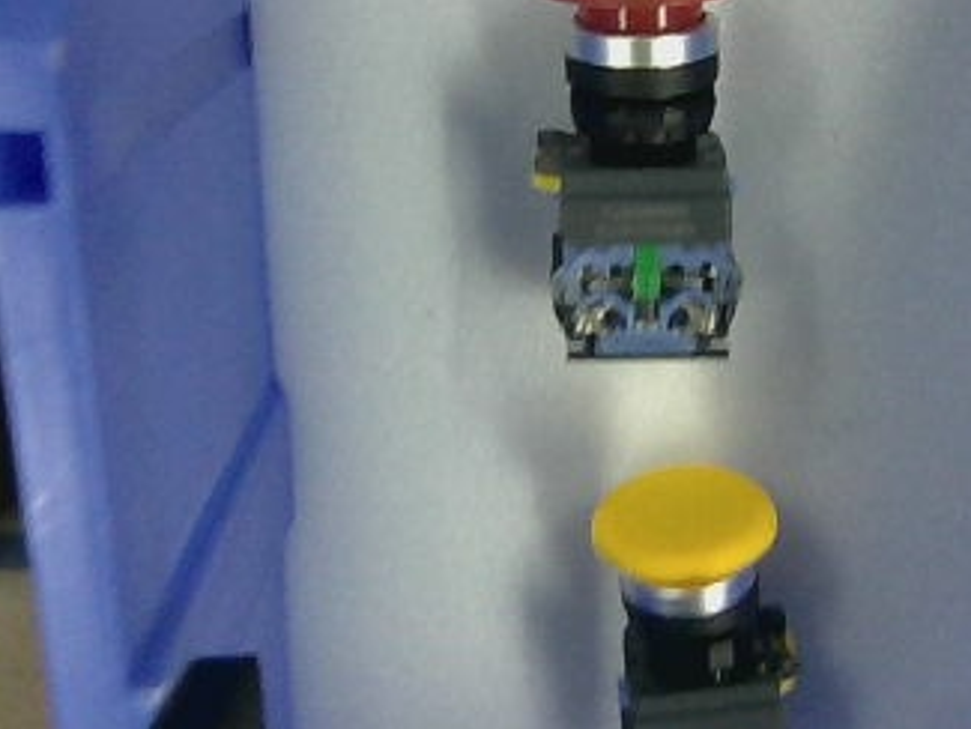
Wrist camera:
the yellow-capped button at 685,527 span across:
38 millimeters
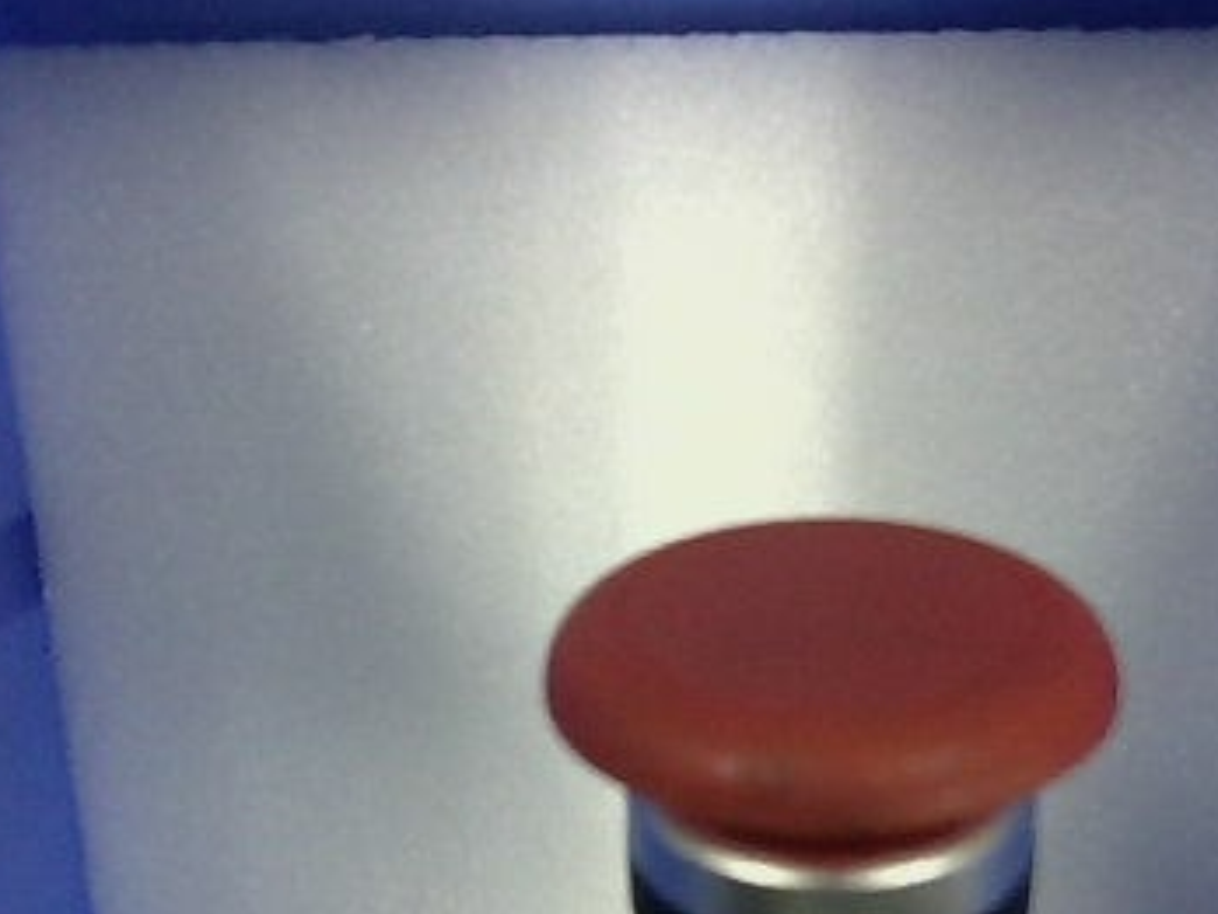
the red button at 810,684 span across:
45 millimeters
